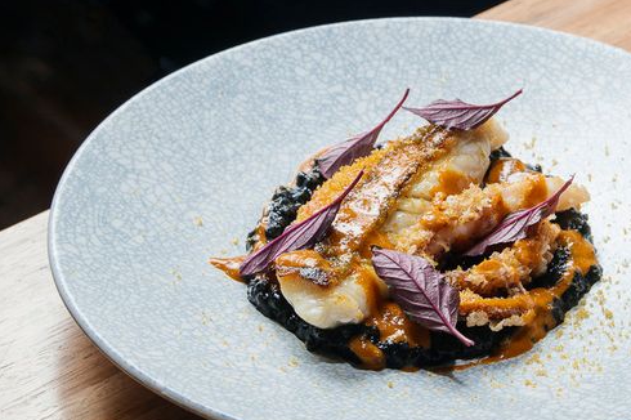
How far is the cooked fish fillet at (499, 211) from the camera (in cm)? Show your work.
Edge pixels: (406, 250), (584, 189)
Physical span ≈ 7.0 cm
Apparent span = sqrt((584 - 406)^2 + (250 - 189)^2) = 188 px
Focal length ≈ 3250 px
Depth = focal length * physical span / apparent span = 3250 * 7.0 / 188 = 121.0 cm
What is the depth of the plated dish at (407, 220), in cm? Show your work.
Edge pixels: (215, 261), (598, 259)
Physical span ≈ 14.0 cm
Apparent span = sqrt((598 - 215)^2 + (261 - 259)^2) = 383 px
Depth = focal length * physical span / apparent span = 3250 * 14.0 / 383 = 118.8 cm
